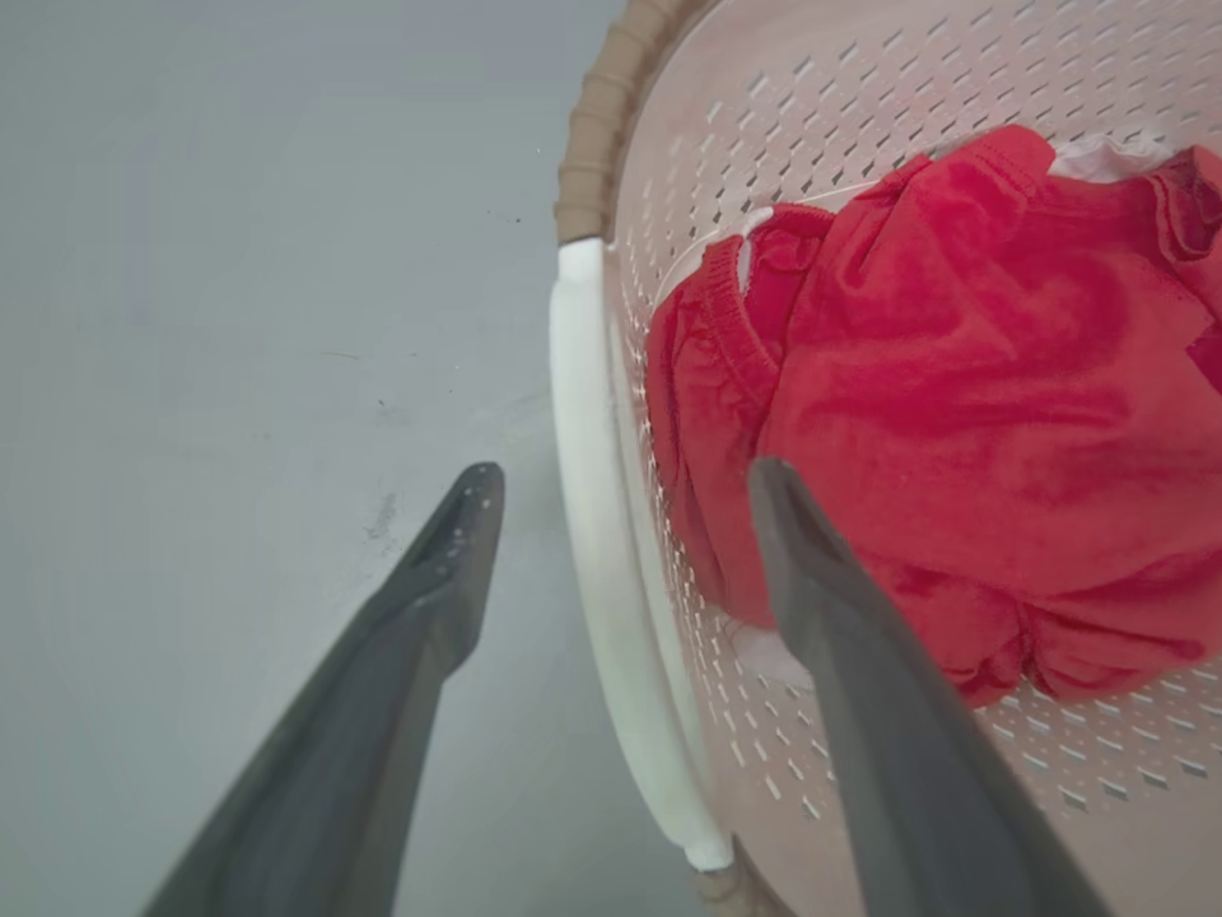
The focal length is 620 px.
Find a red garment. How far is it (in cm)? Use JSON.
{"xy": [1006, 348], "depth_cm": 22.3}
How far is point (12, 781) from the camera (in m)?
0.298
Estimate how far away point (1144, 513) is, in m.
0.193
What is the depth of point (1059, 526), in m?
0.198
